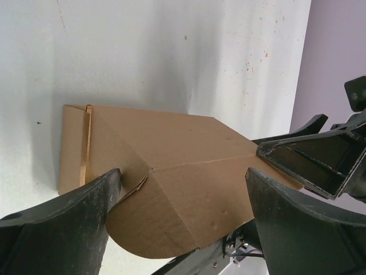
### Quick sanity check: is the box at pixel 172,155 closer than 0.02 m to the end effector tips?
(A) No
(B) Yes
(B) Yes

